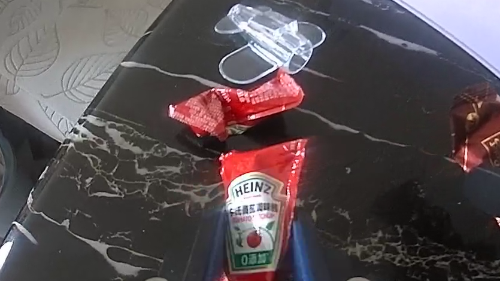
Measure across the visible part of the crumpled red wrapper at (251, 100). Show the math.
Physical size ≈ 5.9 cm
Edges: (187, 126), (296, 83)
Size in the image = √((296 - 187)² + (126 - 83)²) = 117 px
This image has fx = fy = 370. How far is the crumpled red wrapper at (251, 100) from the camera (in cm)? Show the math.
Distance = focal length · physical size / size in the image = 370 · 5.9 / 117 = 18.7 cm
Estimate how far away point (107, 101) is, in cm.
20.2
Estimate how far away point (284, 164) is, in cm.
12.2
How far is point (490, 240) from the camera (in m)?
0.159
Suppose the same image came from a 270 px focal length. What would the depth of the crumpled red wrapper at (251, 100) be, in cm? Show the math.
Distance = focal length · physical size / size in the image = 270 · 5.9 / 117 = 13.6 cm
